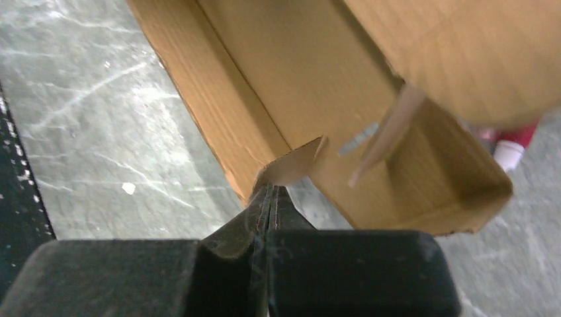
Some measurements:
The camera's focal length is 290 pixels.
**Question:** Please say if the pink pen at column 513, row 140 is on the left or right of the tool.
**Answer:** right

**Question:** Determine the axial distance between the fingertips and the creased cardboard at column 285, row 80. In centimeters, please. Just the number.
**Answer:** 7.4

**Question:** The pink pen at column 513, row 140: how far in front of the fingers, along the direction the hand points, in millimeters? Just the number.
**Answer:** 70

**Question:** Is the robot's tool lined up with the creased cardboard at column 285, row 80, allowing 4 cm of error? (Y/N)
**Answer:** Y

